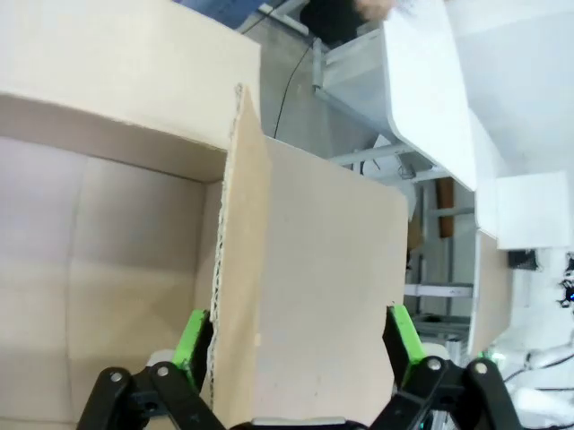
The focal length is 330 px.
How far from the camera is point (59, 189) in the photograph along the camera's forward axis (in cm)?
23.3

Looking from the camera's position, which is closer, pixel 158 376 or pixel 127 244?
pixel 158 376

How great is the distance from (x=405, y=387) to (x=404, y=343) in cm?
2.5

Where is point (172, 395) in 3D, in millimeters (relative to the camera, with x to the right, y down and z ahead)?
(-32, 49, 82)

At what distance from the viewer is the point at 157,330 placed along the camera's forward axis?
27.8 cm

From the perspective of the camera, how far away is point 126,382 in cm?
8.5

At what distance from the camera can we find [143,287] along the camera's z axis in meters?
0.28

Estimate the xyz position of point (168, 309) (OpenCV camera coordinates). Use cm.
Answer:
(-10.6, 7.9, 28.6)

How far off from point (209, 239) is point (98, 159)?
13.0 centimetres

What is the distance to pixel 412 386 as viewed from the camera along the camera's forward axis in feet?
0.27

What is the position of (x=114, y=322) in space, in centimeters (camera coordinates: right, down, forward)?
(-14.9, 8.6, 25.6)

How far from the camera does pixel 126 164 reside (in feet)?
0.88

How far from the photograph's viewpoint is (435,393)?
0.09m

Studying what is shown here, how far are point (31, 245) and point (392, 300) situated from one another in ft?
1.66

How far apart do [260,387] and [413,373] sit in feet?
1.01

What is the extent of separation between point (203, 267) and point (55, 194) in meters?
0.15

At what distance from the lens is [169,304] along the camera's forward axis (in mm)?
287

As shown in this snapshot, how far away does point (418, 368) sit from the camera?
0.09 m

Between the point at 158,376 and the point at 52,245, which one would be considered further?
the point at 52,245

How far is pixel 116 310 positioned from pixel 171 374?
8.00 inches
